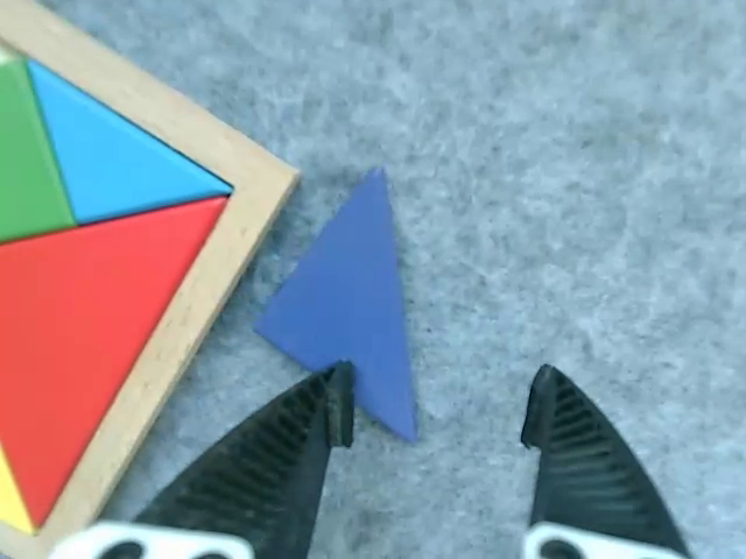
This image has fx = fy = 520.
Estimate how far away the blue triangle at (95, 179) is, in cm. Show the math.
Real span: about 2.3 cm
Edge pixels: (73, 214), (131, 123)
Span in pixels = sqrt((131 - 73)^2 + (214 - 123)^2) = 108 px
Distance = focal length * real span / span in pixels = 520 * 2.3 / 108 = 11.1 cm
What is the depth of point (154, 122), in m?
0.110
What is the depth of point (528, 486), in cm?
13.5
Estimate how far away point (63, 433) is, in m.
0.124
